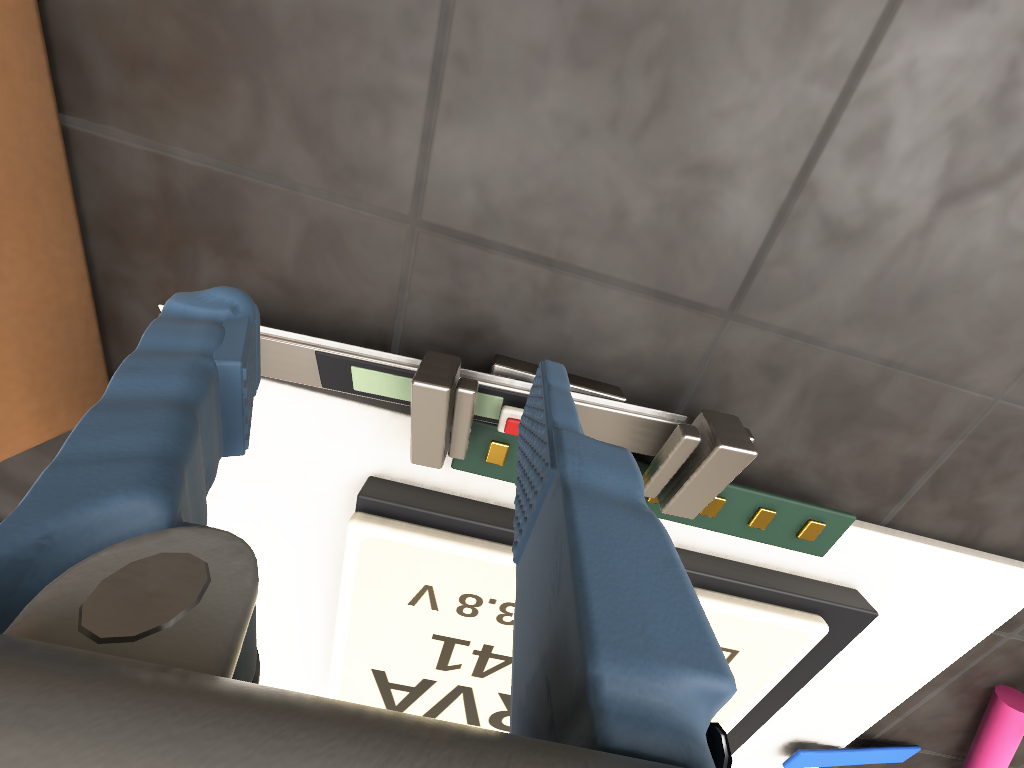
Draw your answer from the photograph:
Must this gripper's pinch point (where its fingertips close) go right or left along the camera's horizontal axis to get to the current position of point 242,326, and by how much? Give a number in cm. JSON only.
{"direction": "left", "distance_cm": 8.0}

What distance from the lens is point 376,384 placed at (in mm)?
195

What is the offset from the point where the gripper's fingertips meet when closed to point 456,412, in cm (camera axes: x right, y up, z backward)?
(-3.3, -1.0, -3.1)

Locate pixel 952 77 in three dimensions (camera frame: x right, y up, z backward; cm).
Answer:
(19.4, 13.5, -15.9)

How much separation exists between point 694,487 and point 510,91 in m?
0.209

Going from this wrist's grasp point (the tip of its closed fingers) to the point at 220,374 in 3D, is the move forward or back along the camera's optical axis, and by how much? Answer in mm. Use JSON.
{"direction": "back", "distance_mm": 62}

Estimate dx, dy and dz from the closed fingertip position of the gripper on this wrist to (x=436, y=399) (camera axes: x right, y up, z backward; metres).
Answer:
(-0.040, -0.003, -0.018)

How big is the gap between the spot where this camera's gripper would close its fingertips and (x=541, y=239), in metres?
0.092

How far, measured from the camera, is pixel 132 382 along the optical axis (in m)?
0.066

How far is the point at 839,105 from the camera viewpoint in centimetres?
16.4

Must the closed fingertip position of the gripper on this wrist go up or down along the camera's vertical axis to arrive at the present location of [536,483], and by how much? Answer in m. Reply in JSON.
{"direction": "down", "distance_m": 0.020}

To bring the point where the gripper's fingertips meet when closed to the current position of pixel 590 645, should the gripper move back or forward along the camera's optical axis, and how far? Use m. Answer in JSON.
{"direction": "back", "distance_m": 0.101}

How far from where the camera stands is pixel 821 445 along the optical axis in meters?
0.235

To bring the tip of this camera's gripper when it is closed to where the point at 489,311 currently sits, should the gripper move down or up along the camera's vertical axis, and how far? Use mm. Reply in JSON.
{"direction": "up", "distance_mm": 45}

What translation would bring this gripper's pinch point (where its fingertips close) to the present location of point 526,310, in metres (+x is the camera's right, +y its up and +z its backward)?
(0.002, 0.046, -0.060)

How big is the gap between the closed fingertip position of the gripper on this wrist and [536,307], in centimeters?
7.6

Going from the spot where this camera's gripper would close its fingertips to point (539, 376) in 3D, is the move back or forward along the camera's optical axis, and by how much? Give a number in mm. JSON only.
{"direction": "back", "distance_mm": 18}

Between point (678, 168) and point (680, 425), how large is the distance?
125 mm

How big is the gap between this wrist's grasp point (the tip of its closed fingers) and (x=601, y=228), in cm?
10.3

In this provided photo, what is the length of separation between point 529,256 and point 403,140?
3.19 inches
